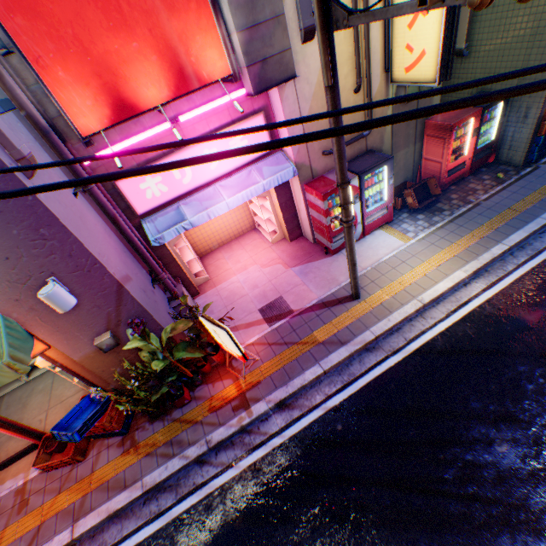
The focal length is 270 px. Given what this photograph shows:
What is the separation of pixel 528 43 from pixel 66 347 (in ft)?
42.4

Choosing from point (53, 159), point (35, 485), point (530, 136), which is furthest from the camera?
point (530, 136)

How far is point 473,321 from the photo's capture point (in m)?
5.88

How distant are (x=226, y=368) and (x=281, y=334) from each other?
5.00ft

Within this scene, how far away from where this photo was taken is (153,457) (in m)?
5.54

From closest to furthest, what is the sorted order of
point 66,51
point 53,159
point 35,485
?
point 66,51, point 53,159, point 35,485

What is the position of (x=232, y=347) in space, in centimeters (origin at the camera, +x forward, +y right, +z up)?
(559, -83, -153)

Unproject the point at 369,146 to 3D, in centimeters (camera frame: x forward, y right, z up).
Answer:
(782, 278, 363)

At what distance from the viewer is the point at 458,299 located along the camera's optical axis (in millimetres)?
6301

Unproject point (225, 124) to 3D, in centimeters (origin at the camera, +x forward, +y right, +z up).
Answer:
(635, -110, 346)

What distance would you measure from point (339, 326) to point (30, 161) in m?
6.18

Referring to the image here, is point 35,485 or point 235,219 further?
point 235,219

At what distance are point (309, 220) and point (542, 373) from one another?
239 inches

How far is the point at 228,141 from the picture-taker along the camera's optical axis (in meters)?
6.45

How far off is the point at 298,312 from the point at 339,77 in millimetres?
5730

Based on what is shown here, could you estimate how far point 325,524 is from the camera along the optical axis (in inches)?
169

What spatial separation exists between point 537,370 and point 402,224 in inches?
188

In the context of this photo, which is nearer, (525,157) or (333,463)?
(333,463)

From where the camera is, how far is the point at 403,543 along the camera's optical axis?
3922mm

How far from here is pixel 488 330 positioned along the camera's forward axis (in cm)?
565

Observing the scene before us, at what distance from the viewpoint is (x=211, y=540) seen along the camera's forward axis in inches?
179

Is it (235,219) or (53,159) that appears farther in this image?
(235,219)

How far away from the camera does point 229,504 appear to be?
4.81 m
